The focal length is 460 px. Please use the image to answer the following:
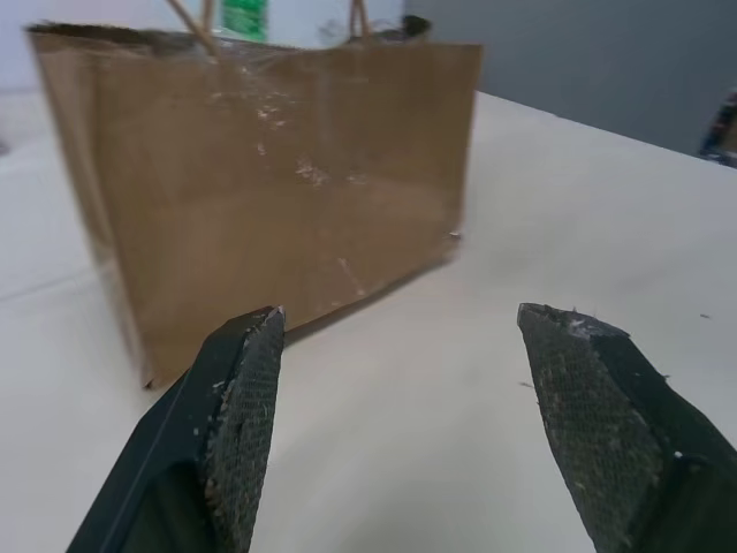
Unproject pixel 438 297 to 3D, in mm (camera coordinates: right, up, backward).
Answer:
(44, -12, -283)

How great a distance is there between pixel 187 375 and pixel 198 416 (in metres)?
0.011

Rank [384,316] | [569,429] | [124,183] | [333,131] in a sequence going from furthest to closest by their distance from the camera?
[384,316]
[333,131]
[124,183]
[569,429]

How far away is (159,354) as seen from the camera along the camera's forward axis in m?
0.190

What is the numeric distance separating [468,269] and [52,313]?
248 millimetres

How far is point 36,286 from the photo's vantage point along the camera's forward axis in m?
0.256

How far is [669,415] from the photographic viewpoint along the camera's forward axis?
61mm

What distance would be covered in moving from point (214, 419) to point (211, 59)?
144 mm

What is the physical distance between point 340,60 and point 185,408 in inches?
6.92

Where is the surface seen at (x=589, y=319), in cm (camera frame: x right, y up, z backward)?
(4.0, -0.8, -8.2)

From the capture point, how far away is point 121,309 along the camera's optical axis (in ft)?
0.596

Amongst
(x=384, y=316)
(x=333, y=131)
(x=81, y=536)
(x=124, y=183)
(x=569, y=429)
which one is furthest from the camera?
(x=384, y=316)

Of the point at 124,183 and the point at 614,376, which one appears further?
the point at 124,183

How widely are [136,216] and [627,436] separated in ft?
0.529

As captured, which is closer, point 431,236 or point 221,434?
point 221,434

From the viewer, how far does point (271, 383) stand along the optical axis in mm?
90

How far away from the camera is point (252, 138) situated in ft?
0.599

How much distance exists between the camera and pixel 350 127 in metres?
0.214

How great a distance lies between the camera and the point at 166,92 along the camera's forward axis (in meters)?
0.155

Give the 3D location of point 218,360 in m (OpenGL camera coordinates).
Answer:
(-0.024, -0.013, -0.072)

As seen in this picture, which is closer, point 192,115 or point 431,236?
point 192,115

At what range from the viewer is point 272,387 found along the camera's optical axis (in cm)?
9.1

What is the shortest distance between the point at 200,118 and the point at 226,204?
3.4 centimetres
